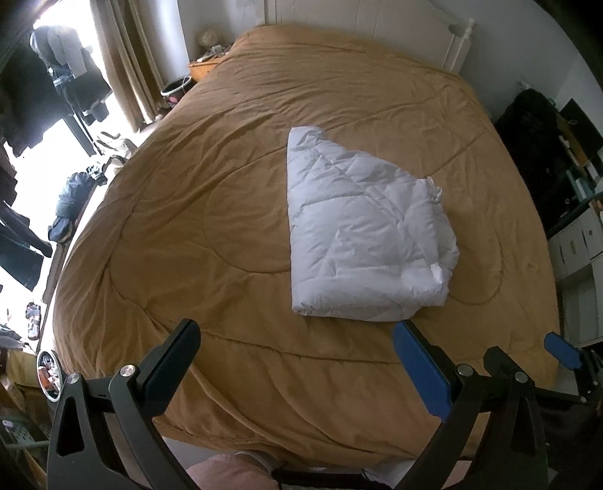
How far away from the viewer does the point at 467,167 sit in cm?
58.6

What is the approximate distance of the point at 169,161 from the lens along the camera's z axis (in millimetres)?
544

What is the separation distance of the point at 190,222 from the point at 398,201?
1.429 ft

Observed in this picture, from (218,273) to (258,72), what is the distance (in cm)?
91.8

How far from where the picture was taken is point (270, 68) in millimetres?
809

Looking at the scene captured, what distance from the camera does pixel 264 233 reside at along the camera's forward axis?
1.573ft

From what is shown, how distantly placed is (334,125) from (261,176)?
11.51 inches

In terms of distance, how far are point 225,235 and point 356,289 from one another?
287mm

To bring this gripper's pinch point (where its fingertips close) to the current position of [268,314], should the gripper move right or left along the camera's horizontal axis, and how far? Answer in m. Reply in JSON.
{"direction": "left", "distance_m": 0.055}

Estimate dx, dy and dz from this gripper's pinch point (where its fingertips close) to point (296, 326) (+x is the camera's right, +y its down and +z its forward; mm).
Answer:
(-4, 95, 277)

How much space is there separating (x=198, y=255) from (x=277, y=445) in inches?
15.84

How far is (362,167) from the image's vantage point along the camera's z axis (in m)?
0.431

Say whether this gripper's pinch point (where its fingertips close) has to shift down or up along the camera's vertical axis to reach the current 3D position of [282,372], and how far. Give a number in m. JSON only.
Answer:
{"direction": "down", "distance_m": 0.170}

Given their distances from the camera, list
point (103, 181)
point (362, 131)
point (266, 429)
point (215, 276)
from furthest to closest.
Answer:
point (103, 181) → point (362, 131) → point (215, 276) → point (266, 429)

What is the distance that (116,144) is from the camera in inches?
45.49

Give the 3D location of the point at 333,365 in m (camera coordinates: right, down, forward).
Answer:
(0.063, 0.196, 0.375)

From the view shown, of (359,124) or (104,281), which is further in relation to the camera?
(359,124)

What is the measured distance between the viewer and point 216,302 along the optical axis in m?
0.420

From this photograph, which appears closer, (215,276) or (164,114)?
(215,276)

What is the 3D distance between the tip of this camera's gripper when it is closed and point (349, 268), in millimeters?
252

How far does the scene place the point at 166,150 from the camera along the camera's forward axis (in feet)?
1.845

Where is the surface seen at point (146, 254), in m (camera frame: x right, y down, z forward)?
(-0.341, 0.001, 0.447)

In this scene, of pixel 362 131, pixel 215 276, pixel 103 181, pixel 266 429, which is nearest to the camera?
pixel 266 429

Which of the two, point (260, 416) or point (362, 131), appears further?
point (362, 131)

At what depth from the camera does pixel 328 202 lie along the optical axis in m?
0.412

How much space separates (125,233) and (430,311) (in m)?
0.725

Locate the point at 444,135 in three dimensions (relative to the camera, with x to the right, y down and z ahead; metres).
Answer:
(0.543, -0.442, 0.653)
